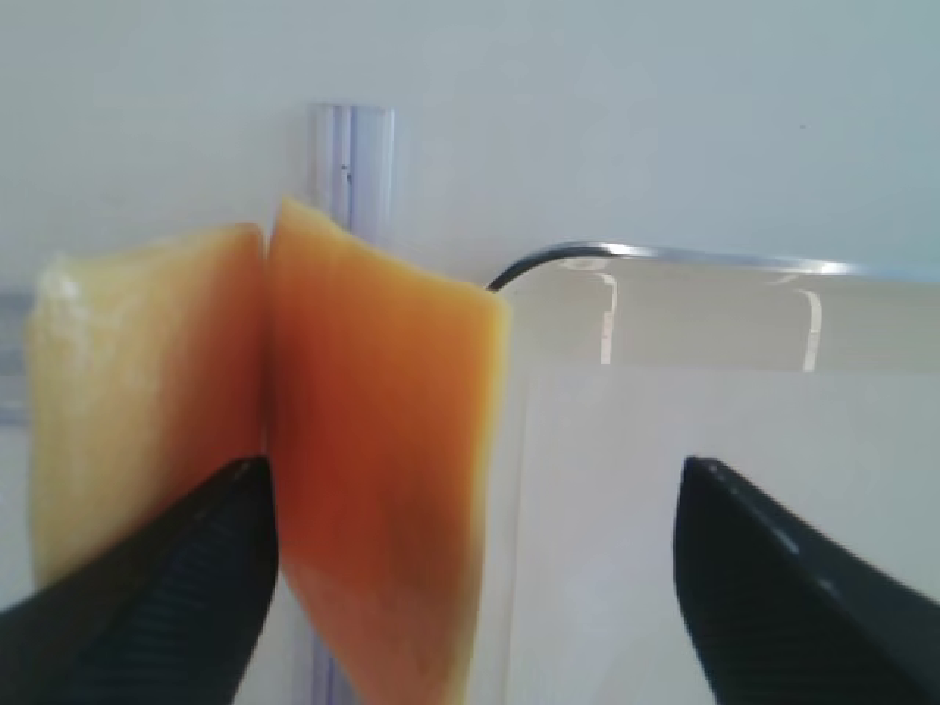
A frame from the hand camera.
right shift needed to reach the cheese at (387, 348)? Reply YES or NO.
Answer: NO
